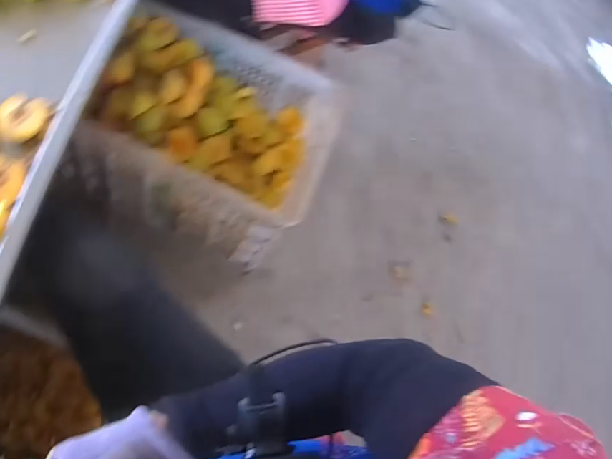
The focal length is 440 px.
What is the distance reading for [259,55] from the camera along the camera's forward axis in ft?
3.011

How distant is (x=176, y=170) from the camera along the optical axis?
2.331 ft

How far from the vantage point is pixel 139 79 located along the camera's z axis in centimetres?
75.4

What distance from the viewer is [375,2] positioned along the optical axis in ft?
2.860

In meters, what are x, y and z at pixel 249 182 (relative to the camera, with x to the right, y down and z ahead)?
(-0.111, -0.093, 0.867)

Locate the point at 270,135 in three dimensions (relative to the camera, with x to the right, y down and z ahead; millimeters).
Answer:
(-73, -200, 930)

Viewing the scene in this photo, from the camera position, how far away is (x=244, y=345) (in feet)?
2.795

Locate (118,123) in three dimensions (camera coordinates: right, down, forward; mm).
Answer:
(-335, -193, 725)

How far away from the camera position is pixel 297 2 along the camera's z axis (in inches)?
30.63

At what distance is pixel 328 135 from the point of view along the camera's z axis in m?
0.817

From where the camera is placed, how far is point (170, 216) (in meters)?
0.797

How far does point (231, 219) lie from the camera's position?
2.598ft
